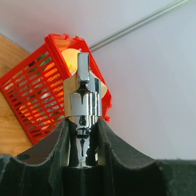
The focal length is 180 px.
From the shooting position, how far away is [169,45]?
0.891 metres

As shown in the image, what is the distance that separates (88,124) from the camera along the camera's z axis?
0.122 meters

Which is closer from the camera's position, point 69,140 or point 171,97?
point 69,140

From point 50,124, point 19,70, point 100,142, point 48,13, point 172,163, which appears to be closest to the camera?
point 172,163

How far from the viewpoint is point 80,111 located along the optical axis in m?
0.122

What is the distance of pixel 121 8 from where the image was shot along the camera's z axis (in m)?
0.824

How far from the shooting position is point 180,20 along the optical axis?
35.34 inches

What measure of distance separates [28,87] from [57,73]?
10.8 cm

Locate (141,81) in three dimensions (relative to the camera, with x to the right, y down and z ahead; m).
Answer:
(0.210, -0.081, 0.899)

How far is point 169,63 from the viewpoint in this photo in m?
0.876

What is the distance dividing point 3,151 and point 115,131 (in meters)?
0.547

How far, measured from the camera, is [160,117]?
840 millimetres

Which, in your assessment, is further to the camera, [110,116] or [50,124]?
[110,116]

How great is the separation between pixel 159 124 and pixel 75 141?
2.556 ft

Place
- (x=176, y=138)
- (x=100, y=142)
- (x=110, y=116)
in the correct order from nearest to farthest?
(x=100, y=142), (x=176, y=138), (x=110, y=116)

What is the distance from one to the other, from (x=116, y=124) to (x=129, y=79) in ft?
0.772

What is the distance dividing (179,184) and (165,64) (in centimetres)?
91.7

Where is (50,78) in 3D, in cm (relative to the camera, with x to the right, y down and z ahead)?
(-13.0, -5.2, 48.6)

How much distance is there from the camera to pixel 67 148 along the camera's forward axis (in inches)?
4.25

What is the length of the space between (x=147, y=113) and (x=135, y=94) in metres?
0.109

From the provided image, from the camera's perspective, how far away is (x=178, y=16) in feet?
2.971

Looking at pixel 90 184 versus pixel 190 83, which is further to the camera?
pixel 190 83

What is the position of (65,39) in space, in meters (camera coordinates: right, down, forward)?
(-0.102, -0.184, 0.559)
